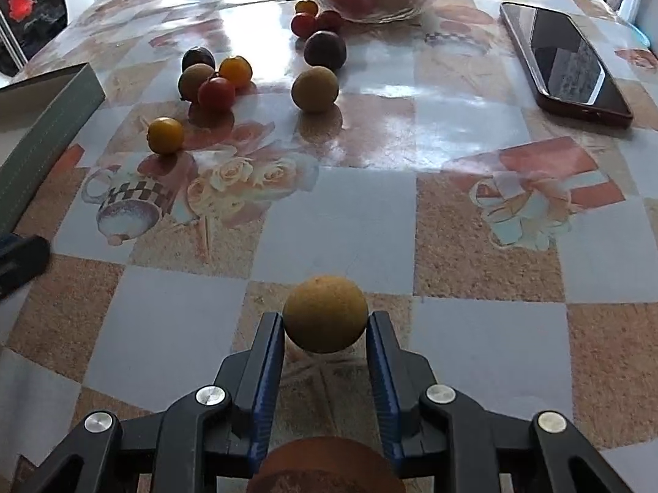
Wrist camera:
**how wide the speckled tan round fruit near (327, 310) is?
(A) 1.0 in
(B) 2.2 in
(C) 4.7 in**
(A)

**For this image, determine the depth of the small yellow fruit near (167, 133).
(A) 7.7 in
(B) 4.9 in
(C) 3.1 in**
(A)

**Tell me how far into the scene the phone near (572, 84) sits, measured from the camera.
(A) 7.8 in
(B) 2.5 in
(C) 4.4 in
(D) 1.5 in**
(A)

